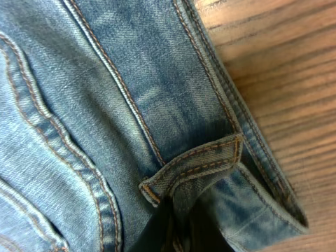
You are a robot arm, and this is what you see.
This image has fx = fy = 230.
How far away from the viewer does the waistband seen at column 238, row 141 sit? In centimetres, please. approximately 12.0 centimetres
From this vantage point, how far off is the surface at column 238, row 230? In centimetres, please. approximately 13.2 centimetres
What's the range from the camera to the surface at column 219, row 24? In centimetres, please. approximately 10.9 centimetres
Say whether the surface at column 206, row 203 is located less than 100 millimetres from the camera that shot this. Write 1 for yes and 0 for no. 0
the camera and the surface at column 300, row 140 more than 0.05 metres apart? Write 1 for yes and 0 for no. 1
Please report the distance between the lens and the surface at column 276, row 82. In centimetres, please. approximately 11.1 centimetres
